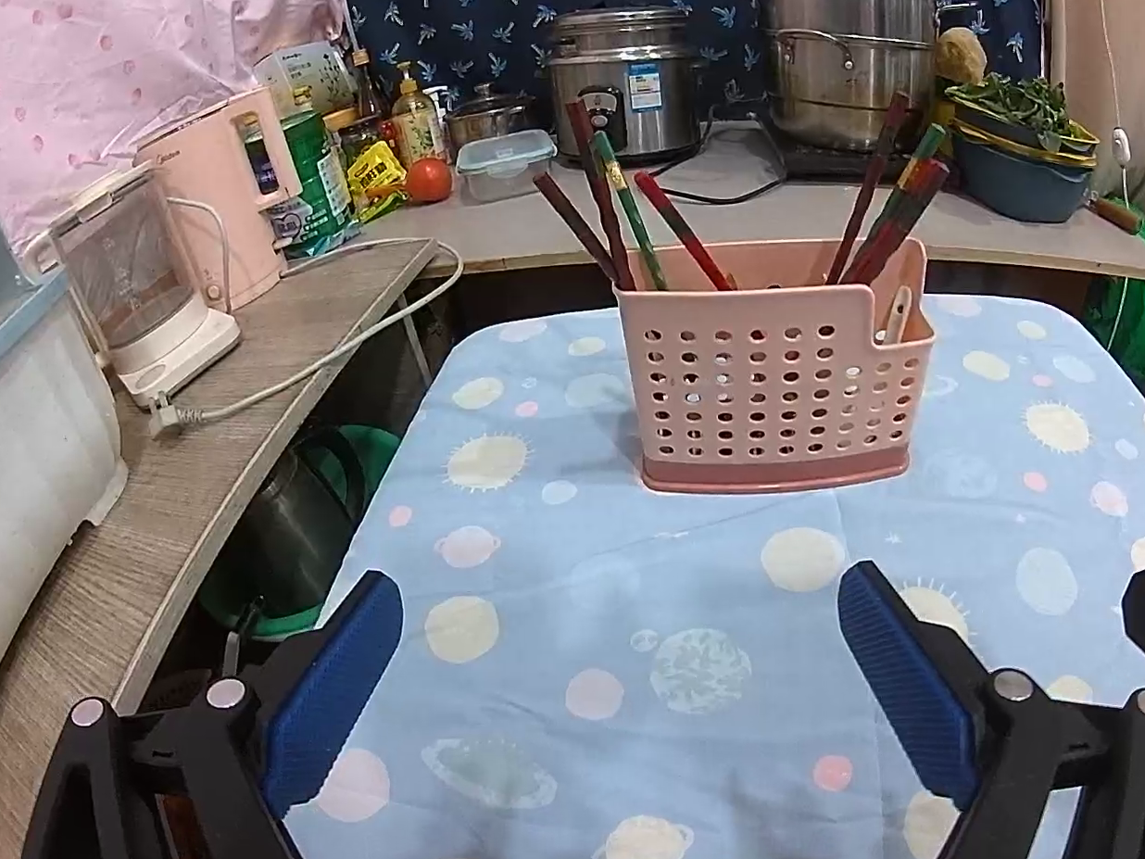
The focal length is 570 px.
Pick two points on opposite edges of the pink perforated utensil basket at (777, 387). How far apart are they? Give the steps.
Real span: about 15.9 cm
Edge pixels: (770, 241), (787, 490)
Span in the image = sqrt((787 - 770)^2 + (490 - 241)^2) = 250 px
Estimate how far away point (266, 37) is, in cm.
74.3
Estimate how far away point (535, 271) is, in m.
0.665
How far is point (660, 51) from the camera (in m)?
0.737
